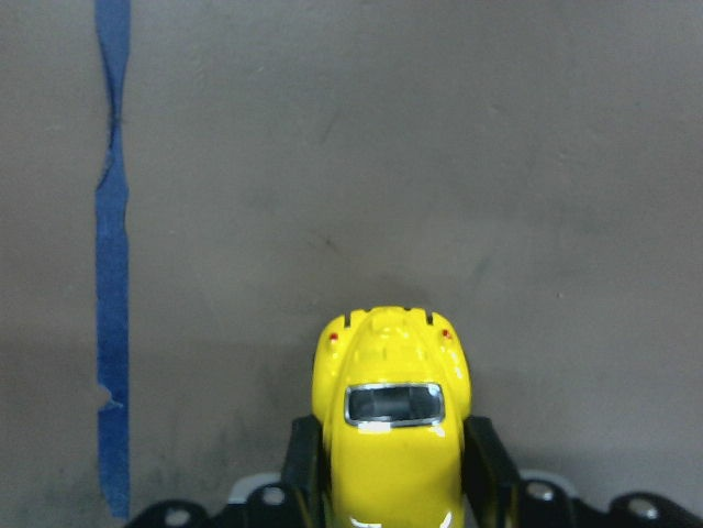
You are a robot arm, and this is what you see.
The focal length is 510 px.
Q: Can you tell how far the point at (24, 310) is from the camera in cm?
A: 16.0 cm.
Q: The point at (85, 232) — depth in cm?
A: 15.7 cm.
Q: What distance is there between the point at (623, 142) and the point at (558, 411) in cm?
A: 9.0 cm.
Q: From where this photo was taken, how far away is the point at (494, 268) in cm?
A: 16.3 cm.
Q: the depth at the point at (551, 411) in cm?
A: 17.1 cm.
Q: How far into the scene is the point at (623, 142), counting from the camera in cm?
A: 15.8 cm.
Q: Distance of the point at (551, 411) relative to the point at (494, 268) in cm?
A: 5.3 cm.
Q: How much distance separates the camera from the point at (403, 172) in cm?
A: 15.7 cm.
